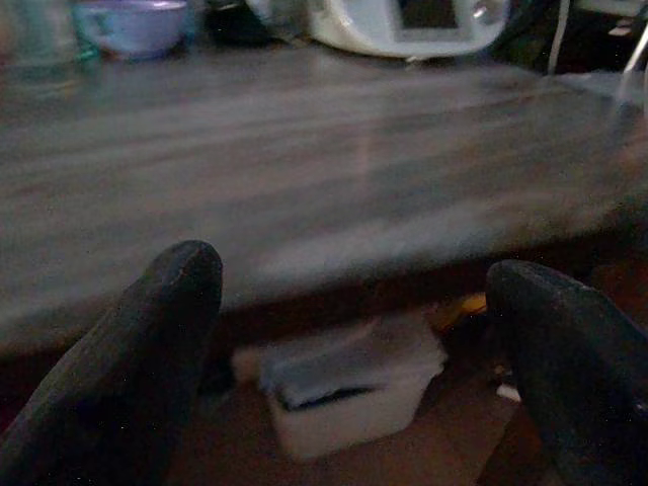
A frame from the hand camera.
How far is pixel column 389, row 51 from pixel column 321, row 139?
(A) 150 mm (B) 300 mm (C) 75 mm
(B) 300 mm
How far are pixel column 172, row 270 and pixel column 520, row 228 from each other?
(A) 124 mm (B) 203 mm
(B) 203 mm
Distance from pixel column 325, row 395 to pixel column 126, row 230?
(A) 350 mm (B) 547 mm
(B) 547 mm
